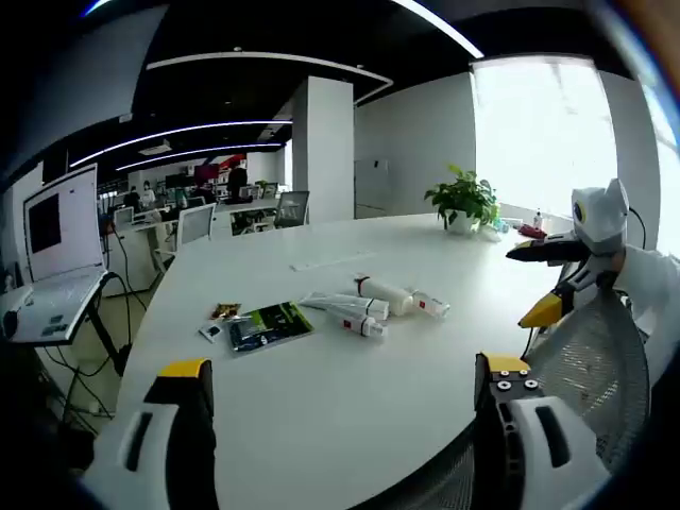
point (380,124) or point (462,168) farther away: point (380,124)
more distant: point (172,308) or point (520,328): point (172,308)
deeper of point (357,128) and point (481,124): point (357,128)
